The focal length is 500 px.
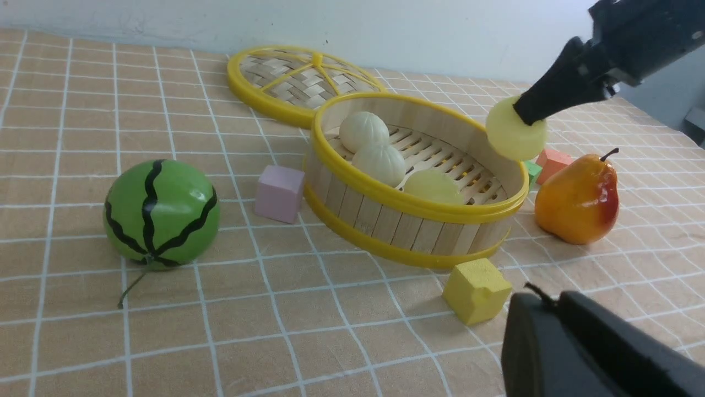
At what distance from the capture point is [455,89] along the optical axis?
2.799 feet

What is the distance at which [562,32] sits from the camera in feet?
3.100

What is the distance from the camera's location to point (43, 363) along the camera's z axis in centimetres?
28.2

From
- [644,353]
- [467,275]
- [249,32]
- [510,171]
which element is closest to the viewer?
[644,353]

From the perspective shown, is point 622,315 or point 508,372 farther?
point 622,315

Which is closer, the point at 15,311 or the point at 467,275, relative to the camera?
the point at 15,311

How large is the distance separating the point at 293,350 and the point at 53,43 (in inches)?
20.47

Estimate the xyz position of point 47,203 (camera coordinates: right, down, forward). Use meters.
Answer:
(-0.236, -0.001, 0.384)

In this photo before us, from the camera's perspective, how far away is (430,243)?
1.392 feet

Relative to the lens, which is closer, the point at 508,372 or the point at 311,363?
the point at 508,372

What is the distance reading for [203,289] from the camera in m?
0.355

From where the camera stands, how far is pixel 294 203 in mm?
427

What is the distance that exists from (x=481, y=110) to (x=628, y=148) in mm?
259

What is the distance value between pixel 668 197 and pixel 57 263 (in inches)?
29.26

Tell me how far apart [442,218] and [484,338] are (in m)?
0.099

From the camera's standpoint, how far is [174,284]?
35.1cm

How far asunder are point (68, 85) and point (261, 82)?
208mm

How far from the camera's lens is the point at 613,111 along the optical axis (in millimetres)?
987

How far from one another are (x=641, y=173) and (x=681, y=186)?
62 mm

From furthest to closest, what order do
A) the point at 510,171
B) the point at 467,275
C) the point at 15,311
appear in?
the point at 510,171
the point at 467,275
the point at 15,311

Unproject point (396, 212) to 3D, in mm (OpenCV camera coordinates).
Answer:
(34, 6, 408)

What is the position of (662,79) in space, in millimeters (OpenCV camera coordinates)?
(690, -280, 1120)

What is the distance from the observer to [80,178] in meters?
0.417
